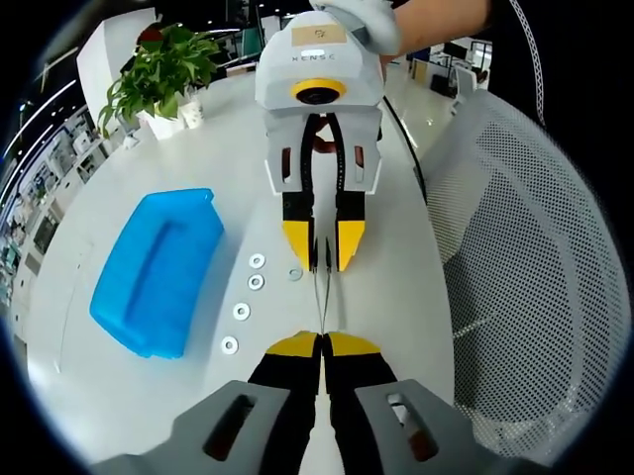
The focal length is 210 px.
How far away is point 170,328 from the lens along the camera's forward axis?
126mm

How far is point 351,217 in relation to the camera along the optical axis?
0.504ft

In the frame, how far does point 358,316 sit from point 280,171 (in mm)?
128

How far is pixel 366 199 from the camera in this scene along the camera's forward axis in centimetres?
23.8

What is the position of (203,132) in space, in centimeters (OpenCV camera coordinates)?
(-29.5, -26.5, 41.3)

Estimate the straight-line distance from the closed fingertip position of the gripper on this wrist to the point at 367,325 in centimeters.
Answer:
5.2

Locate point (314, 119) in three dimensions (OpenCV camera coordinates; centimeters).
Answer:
(-0.5, -8.7, 13.5)

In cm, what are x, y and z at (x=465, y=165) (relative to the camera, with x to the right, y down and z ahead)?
(18.3, -9.3, 21.0)

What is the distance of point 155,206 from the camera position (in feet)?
0.658

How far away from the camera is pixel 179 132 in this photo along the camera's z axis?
17.84 inches

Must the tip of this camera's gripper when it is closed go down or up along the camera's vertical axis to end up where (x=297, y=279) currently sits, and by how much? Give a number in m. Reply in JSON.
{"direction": "up", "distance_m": 0.022}

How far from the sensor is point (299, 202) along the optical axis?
15.3 cm

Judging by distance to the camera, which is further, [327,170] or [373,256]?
[327,170]

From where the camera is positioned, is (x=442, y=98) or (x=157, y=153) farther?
(x=442, y=98)

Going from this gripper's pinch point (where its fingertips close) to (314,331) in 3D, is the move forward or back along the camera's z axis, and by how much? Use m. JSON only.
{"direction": "forward", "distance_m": 0.039}

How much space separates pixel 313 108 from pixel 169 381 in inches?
10.06

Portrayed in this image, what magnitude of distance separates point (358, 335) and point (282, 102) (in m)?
0.169

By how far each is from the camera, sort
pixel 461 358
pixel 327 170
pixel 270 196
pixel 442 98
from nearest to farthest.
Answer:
pixel 461 358
pixel 270 196
pixel 327 170
pixel 442 98

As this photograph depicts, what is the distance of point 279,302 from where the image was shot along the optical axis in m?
0.169

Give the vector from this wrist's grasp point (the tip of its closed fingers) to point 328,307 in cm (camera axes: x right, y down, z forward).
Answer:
(0.2, -0.2, 5.0)

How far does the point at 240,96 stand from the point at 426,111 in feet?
9.266

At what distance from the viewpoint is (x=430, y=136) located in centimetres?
183.2

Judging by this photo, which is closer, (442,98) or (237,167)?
(237,167)

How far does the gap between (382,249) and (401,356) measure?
101mm

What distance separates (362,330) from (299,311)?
53 mm

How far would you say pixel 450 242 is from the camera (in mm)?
221

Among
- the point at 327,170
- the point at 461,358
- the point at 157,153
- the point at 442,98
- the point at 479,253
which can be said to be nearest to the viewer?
the point at 461,358
